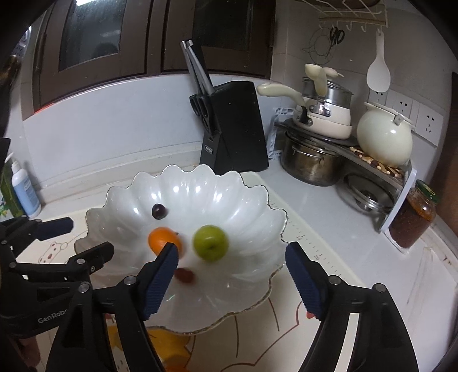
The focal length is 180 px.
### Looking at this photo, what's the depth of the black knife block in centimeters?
Maybe 38.7 centimeters.

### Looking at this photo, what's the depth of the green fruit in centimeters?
Maybe 21.8 centimeters.

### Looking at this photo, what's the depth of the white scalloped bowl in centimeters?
Maybe 19.8 centimeters.

